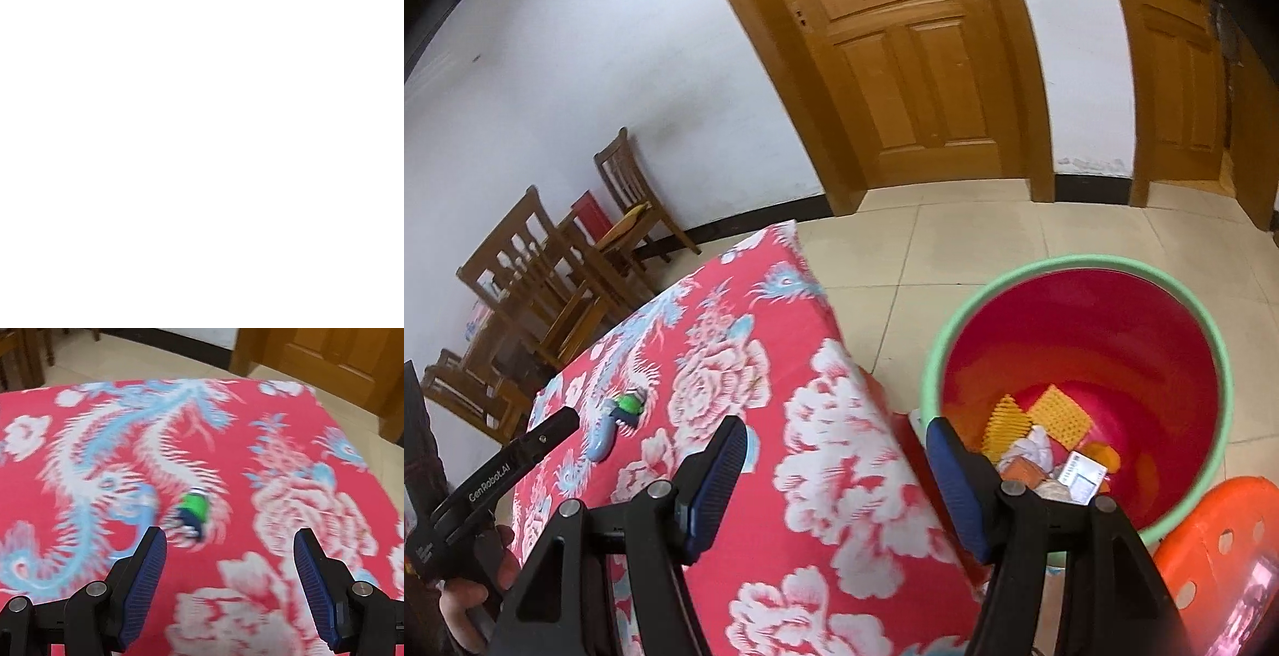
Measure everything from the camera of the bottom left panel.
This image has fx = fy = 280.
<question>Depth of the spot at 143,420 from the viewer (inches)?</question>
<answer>Around 11.7 in.</answer>
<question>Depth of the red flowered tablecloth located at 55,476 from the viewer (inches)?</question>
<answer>Around 9.4 in.</answer>
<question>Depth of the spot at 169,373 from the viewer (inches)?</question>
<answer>Around 54.3 in.</answer>
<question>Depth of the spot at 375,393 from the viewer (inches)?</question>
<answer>Around 50.3 in.</answer>
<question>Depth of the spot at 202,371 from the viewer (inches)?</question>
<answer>Around 55.9 in.</answer>
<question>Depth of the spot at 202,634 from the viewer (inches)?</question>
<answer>Around 6.8 in.</answer>
